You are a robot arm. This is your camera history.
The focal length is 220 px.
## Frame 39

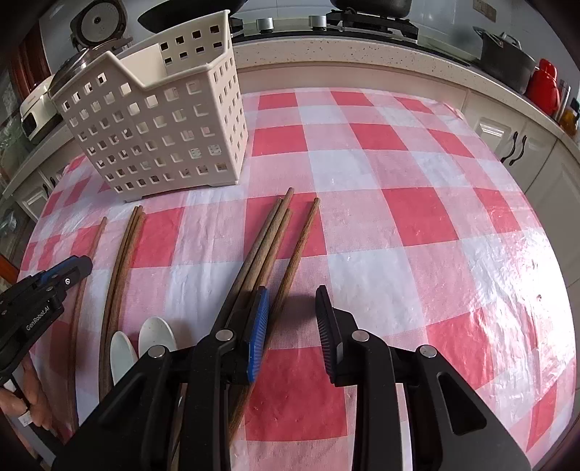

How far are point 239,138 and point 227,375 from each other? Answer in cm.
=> Approx. 18.8 cm.
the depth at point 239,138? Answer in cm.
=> Approx. 18.6 cm.
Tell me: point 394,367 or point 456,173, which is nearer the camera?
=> Point 394,367.
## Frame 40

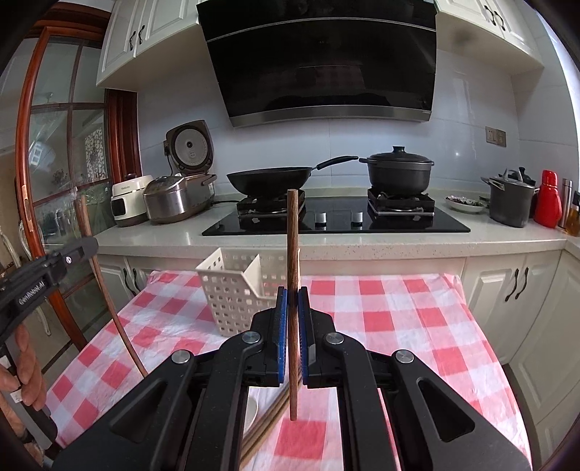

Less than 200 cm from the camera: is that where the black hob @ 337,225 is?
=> Yes.
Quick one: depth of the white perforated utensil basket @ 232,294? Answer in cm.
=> Approx. 32.3 cm.
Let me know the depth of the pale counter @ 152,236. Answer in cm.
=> Approx. 70.2 cm.
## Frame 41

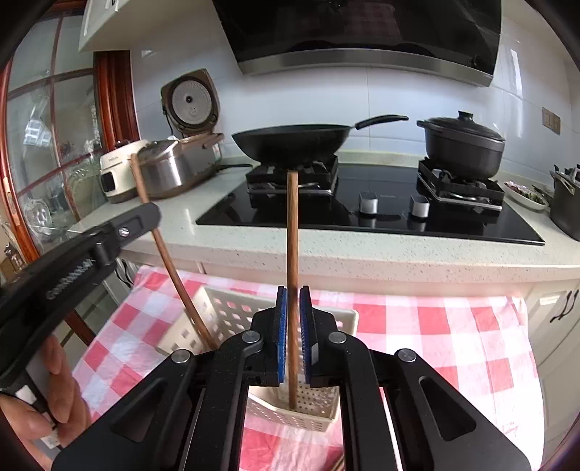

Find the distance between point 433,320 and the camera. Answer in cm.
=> Approx. 29.3 cm.
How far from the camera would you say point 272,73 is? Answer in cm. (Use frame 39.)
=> Approx. 28.4 cm.
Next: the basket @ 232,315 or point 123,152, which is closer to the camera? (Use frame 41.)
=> The basket @ 232,315.
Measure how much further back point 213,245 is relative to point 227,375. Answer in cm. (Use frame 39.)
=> Approx. 9.5 cm.
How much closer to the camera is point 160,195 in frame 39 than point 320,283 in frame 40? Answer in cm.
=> 33.1 cm.
